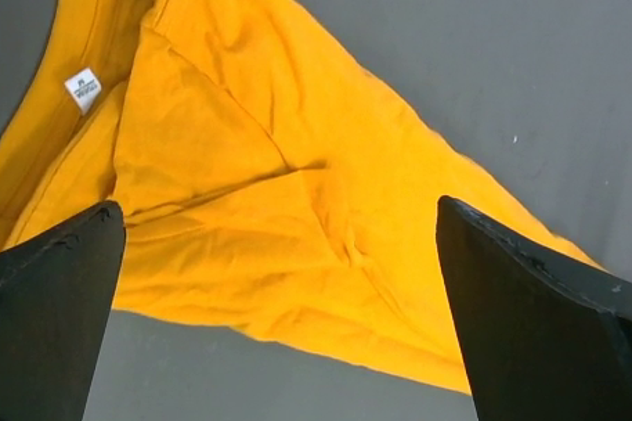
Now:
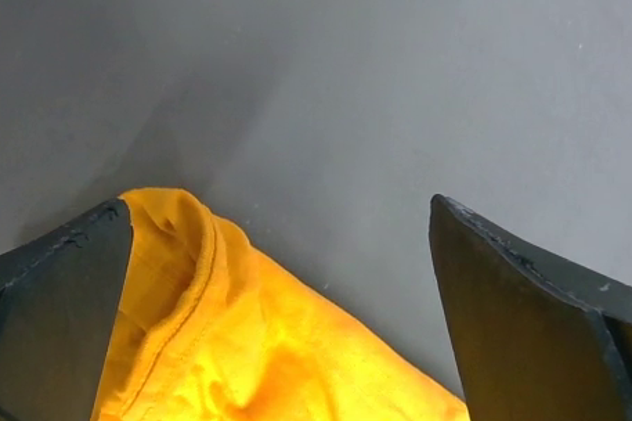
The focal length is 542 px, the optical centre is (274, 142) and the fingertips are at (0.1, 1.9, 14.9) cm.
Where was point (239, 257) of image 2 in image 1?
out of view
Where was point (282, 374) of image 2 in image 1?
[254, 29]
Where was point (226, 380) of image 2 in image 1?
[215, 27]
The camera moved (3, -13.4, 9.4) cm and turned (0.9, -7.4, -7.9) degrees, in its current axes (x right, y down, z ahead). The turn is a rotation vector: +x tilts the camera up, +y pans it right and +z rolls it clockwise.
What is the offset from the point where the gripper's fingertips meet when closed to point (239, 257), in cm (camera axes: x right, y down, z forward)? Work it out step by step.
In image 1: out of view, so can't triangulate
Depth by eye ≈ 16.9 cm
Right of the camera = (x - centre x) * depth / focal length = (239 - 274) * 16.9 / 542 = -1.1 cm
Down from the camera = (y - centre y) * depth / focal length = (257 - 142) * 16.9 / 542 = 3.6 cm
Offset = (right, down, depth) - fingertips = (-1.1, 3.6, 16.9) - (0.1, 1.9, 14.9) = (-1.2, 1.7, 2.0) cm
Between the fingers? no
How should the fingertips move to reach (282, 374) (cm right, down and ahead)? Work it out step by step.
In image 1: (254, 29)
Lens distortion: small
With the camera's turn undone = (254, 29) rotated by (-0.9, 7.4, 7.9) degrees = (339, 40)
Disparity in y = 40 - 374 = -334 px
Pixels from centre = 40 - 142 = -102 px
Depth = (focal length * move down - pixels from centre * move ahead) / disparity = (542 * (-13.4) - (-102) * 9.4) / (-334) = (-7262.8 - (-958.8)) / (-334) = -6304 / (-334) = 18.9 cm
Right of the camera = (x - centre x) * depth / focal length = (282 - 274) * 18.9 / 542 = 0.3 cm
Down from the camera = (y - centre y) * depth / focal length = (374 - 142) * 18.9 / 542 = 8.1 cm
Offset = (right, down, depth) - fingertips = (0.3, 8.1, 18.9) - (0.1, 1.9, 14.9) = (0.2, 6.2, 4.0) cm
Between the fingers? no
